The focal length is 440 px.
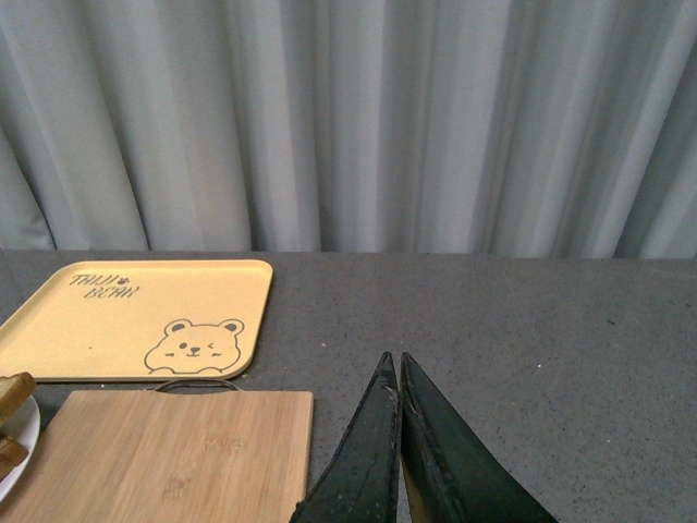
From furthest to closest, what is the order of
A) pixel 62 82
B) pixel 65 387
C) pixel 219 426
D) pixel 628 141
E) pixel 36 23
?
pixel 628 141, pixel 62 82, pixel 36 23, pixel 65 387, pixel 219 426

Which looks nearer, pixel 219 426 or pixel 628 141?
pixel 219 426

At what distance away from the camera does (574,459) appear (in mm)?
378

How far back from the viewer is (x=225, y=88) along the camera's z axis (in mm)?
571

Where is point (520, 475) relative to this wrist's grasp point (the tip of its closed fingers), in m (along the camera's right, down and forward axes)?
(0.137, 0.155, 0.265)

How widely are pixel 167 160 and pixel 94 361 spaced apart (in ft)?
0.94

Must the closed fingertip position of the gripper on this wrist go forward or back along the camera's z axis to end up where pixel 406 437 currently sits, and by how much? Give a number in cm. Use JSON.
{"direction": "back", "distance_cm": 1.9}

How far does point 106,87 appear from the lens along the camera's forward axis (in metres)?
0.57

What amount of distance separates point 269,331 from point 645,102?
56.2cm

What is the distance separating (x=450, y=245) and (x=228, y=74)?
0.41m

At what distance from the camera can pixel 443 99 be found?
0.59 m

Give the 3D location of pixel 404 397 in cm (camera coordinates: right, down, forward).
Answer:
(1.1, 2.5, 8.2)

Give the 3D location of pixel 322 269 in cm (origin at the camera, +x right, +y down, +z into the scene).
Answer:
(-3.9, 0.4, 64.6)

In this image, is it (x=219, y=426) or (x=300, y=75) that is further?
(x=300, y=75)

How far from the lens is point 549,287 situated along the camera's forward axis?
60.3 centimetres

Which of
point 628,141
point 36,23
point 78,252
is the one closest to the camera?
point 36,23

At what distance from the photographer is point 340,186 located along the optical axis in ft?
2.18

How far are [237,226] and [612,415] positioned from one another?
54.1 centimetres

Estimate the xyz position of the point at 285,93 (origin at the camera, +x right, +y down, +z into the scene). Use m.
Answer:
(-0.082, -0.225, 0.561)

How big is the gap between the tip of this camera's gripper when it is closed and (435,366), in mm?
392

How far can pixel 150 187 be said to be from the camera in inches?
25.17

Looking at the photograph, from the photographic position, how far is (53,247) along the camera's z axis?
70.1 cm

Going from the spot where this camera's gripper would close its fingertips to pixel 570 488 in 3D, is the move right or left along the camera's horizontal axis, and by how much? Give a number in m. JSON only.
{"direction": "right", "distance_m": 0.175}

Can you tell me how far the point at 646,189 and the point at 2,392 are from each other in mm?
815

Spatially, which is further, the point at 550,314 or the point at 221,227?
the point at 221,227

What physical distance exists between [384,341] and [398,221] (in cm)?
24.5

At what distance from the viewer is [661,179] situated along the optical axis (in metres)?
0.63
